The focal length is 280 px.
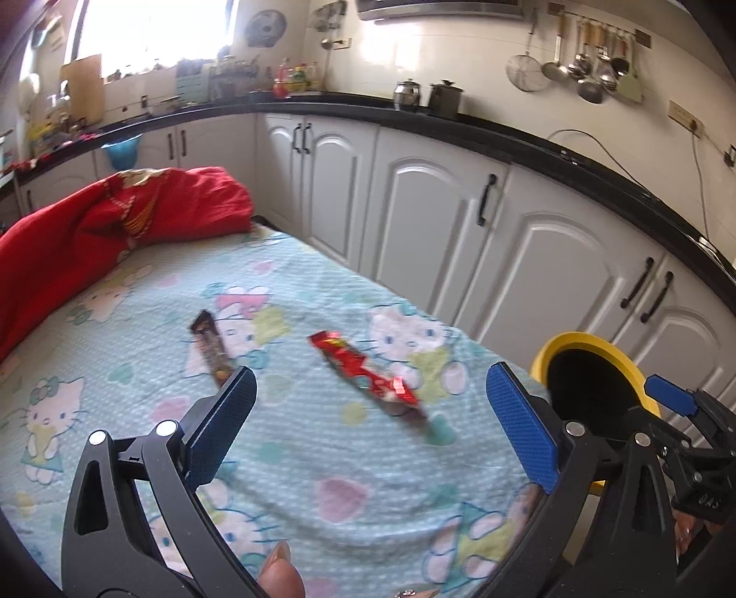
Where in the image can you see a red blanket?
(115, 216)

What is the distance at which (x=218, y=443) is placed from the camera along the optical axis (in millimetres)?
73

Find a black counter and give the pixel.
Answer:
(506, 134)

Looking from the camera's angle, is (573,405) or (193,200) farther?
(573,405)

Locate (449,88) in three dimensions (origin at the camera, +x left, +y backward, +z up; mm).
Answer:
(-326, -873, 812)

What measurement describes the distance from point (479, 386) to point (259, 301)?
219 millimetres

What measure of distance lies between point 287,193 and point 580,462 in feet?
4.296

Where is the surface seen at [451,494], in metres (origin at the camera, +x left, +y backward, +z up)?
(-0.057, -0.148, -0.135)

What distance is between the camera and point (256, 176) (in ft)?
4.344

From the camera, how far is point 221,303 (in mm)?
251

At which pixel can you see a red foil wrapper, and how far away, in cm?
(368,375), 20.6 cm

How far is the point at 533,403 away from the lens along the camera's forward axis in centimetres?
7.9

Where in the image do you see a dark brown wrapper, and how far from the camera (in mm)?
(213, 349), 201 mm

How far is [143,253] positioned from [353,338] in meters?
0.327

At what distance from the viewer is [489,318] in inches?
27.30

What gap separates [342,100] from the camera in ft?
2.910

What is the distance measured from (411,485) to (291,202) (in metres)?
1.219

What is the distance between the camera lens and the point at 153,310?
0.744 feet

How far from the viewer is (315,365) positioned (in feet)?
0.724

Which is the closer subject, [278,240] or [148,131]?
[278,240]

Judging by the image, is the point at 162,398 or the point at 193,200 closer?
the point at 162,398

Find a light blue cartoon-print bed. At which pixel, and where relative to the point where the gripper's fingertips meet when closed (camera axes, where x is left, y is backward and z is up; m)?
[138,285], offset (0.268, -0.123, 0.044)
